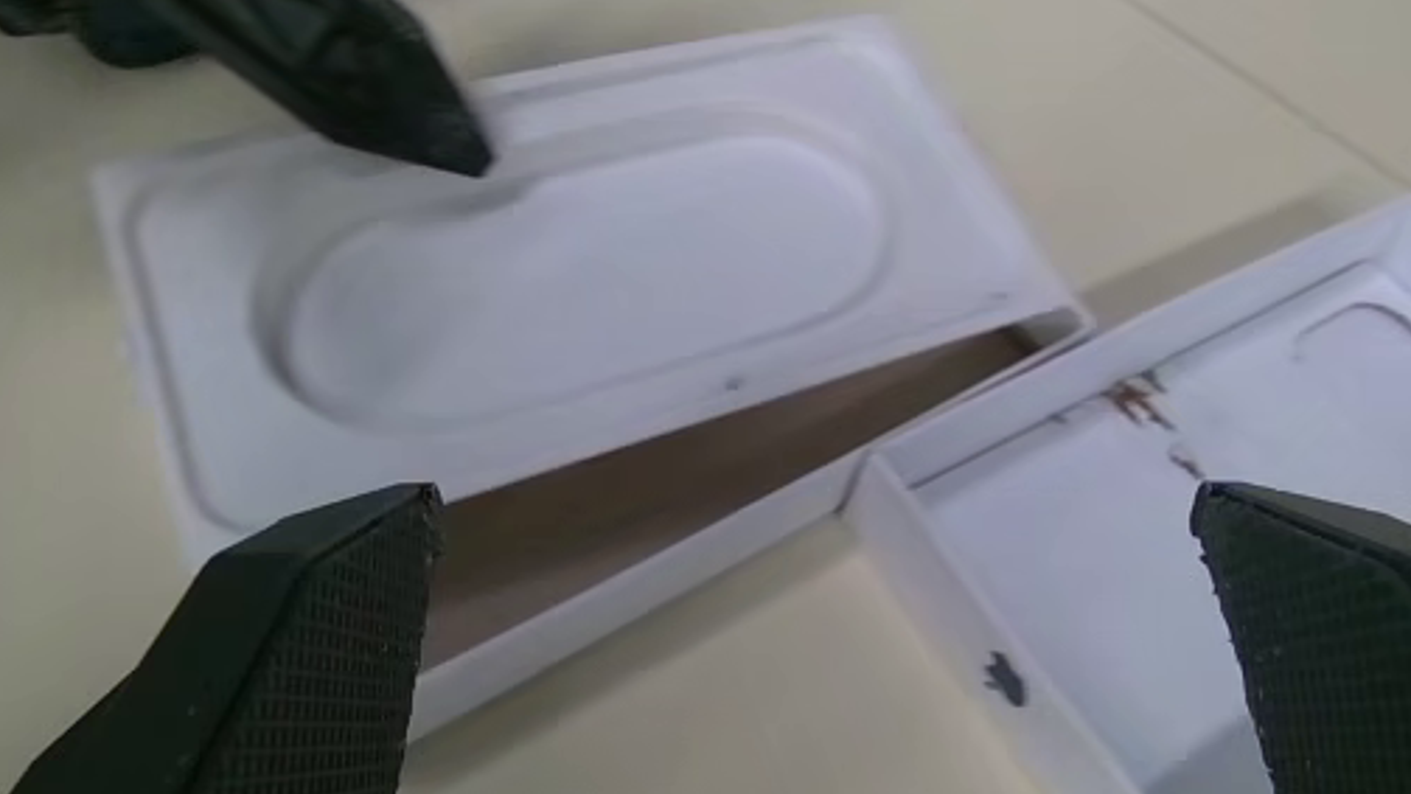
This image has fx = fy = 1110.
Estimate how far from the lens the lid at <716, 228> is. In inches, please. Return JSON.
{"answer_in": 9.1}
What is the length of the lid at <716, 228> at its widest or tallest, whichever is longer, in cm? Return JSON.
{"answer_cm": 17.5}
